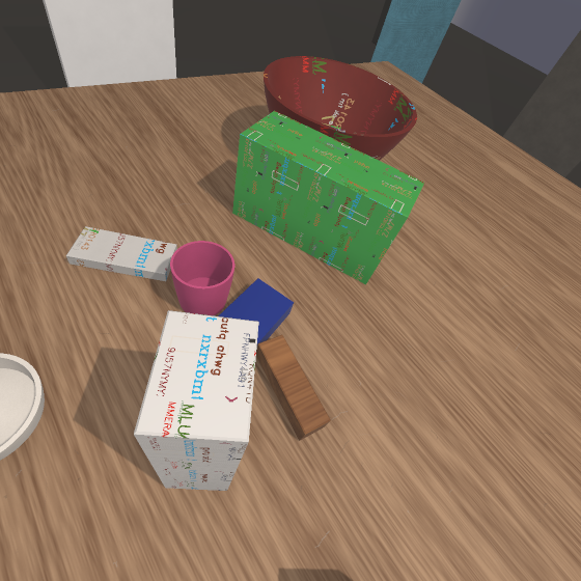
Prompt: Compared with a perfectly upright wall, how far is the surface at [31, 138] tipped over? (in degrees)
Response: 90

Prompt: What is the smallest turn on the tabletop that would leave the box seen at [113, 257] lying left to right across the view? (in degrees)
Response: 4

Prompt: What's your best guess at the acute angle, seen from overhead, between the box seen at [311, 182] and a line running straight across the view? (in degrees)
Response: 28

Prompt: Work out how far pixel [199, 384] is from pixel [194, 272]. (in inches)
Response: 7.2

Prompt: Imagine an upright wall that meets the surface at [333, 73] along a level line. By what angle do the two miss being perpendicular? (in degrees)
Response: 74

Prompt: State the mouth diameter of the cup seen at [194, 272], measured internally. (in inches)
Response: 1.7

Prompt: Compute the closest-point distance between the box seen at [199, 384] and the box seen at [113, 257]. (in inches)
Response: 4.4

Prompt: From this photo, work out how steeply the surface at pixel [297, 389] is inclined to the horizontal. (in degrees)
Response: 0

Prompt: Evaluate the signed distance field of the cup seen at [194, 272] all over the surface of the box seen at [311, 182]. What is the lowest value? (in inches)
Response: 3.2

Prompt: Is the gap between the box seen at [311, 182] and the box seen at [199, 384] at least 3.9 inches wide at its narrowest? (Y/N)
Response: Y

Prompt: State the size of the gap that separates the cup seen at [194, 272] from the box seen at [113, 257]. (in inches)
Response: 0.6

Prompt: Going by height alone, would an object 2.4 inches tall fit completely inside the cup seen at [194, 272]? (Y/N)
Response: N

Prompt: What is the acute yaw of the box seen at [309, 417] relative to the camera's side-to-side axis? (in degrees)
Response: 61

